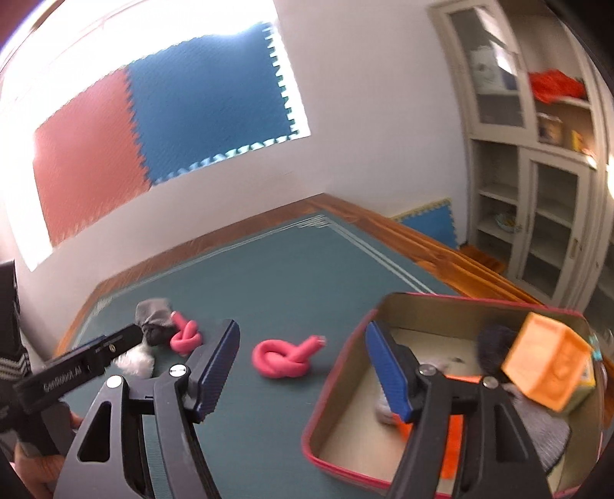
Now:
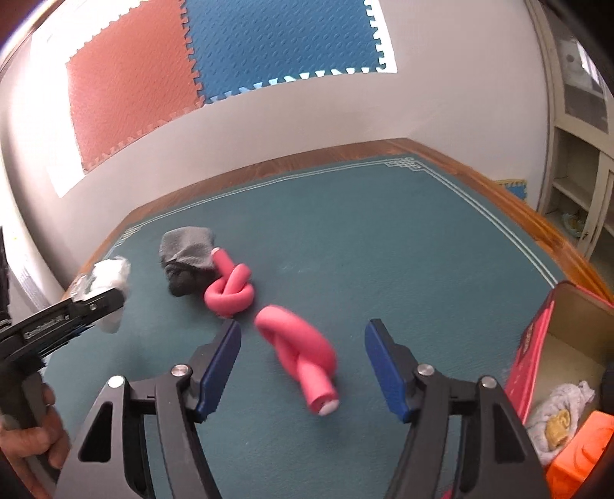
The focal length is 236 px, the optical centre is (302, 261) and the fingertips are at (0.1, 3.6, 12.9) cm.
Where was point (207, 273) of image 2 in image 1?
[170, 329]
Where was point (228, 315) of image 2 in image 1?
[187, 353]
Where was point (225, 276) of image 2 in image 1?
[182, 329]
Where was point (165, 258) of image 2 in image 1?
[140, 322]
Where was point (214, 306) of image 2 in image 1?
[177, 348]
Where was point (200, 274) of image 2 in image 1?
[165, 330]
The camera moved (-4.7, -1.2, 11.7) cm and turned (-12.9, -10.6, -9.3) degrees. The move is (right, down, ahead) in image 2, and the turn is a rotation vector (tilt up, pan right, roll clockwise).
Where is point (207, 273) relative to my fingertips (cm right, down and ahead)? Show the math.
Match in image 1: (170, 329)
Lens distortion: too large to triangulate
Depth by eye: about 22.4 cm
Right of the camera: about -9.6 cm
Down from the camera: about 1.2 cm
Offset = (right, down, depth) - fingertips = (-9.6, 1.2, 22.4) - (0.1, 3.6, 12.9) = (-9.7, -2.4, 9.5) cm
Would closing now pinch that exact spot? no
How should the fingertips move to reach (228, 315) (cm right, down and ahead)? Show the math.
Match in image 1: (187, 353)
Lens distortion: too large to triangulate
Depth by eye: about 19.9 cm
Right of the camera: about -6.6 cm
Down from the camera: about 4.8 cm
Offset = (right, down, depth) - fingertips = (-6.6, 4.8, 19.9) - (0.1, 3.6, 12.9) = (-6.7, 1.2, 7.0) cm
Would closing now pinch that exact spot? no
